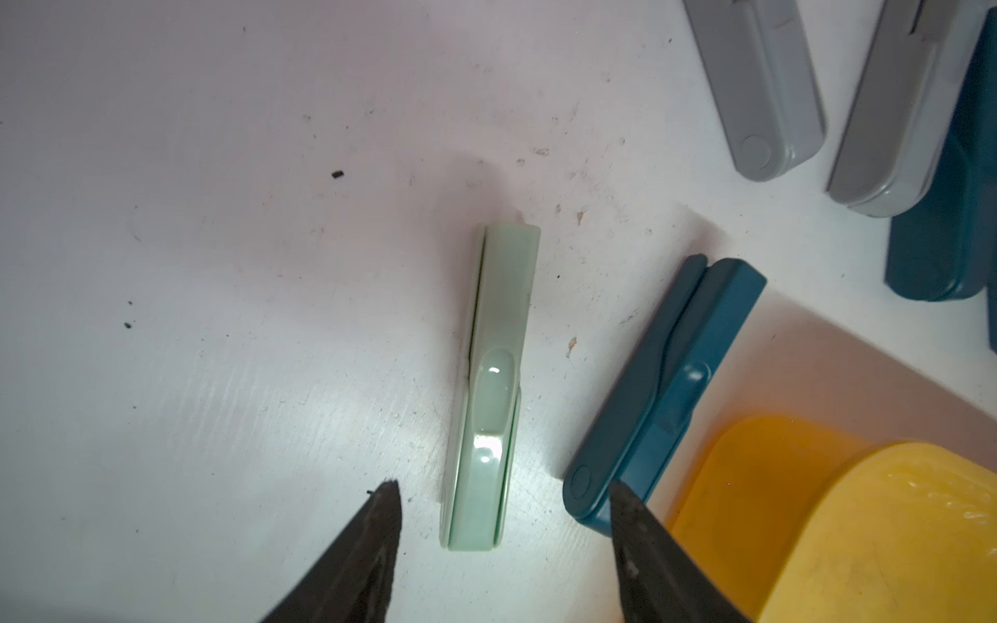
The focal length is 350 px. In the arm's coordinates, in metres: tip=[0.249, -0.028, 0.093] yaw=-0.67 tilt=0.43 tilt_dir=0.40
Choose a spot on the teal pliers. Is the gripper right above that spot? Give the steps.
Teal pliers: pixel (663, 388)
Going straight down, the gripper lands at: (471, 417)
Offset right in the image ≈ 0.090 m
Offset up in the image ≈ 0.007 m
Image right, in the arm's axes = (cos(yaw), sin(yaw)) = (cos(-0.67), sin(-0.67)) = (0.784, -0.621)
Image up, in the arm's axes = (-sin(yaw), cos(yaw)) = (0.621, 0.784)
Move = offset right * image right + offset up * image up = 0.090 * (0.784, -0.621) + 0.007 * (0.621, 0.784) = (0.075, -0.050) m
Goal = tip + move = (0.249, -0.028) + (0.075, -0.050) = (0.324, -0.078) m
Distance to move = sqrt(0.075^2 + (-0.050)^2) = 0.090 m
Lined up (within 0.02 m)? 0.090 >= 0.02, so no
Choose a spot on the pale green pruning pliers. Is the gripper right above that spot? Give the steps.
Pale green pruning pliers: pixel (494, 388)
Going straight down, the gripper lands at: (471, 417)
Offset right in the image ≈ 0.011 m
Offset up in the image ≈ 0.011 m
Image right, in the arm's axes = (cos(yaw), sin(yaw)) = (cos(-0.67), sin(-0.67)) = (0.784, -0.621)
Image up, in the arm's axes = (-sin(yaw), cos(yaw)) = (0.621, 0.784)
Move = offset right * image right + offset up * image up = 0.011 * (0.784, -0.621) + 0.011 * (0.621, 0.784) = (0.015, 0.002) m
Goal = tip + move = (0.249, -0.028) + (0.015, 0.002) = (0.264, -0.026) m
Distance to move = sqrt(0.015^2 + 0.002^2) = 0.015 m
Lined up (within 0.02 m)? 0.015 < 0.02, so yes
